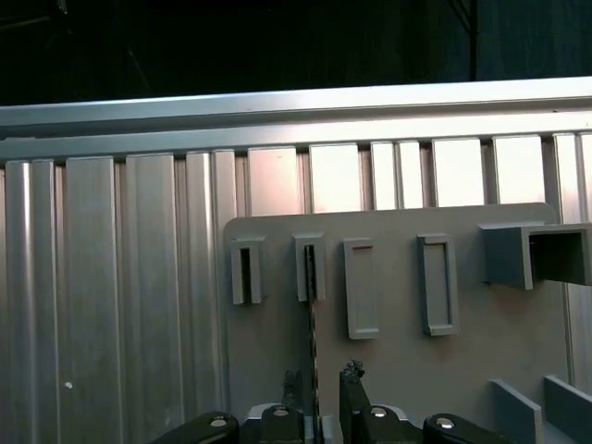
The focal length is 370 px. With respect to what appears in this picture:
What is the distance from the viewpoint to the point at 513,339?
225mm

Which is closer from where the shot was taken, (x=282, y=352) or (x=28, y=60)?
(x=282, y=352)

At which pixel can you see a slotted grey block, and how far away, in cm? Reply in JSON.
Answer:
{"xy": [310, 268], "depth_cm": 20.7}

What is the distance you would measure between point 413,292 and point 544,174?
117 millimetres

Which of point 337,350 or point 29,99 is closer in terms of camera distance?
point 337,350

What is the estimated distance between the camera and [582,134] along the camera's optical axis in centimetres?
23.6

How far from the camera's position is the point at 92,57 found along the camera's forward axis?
1.094m

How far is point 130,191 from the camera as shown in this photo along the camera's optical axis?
0.775 feet

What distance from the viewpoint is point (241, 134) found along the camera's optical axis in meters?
0.237

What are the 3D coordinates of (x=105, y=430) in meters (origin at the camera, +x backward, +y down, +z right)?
(-0.231, 0.130, -0.120)

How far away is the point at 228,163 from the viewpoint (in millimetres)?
236

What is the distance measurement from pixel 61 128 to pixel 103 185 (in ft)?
0.161

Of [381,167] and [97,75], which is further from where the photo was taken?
[97,75]

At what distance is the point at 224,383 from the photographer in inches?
9.06

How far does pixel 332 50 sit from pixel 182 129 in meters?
0.986

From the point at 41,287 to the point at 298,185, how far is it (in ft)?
0.583

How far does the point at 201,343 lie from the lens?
231mm

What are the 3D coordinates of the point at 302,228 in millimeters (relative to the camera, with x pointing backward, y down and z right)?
(-227, 1, 5)
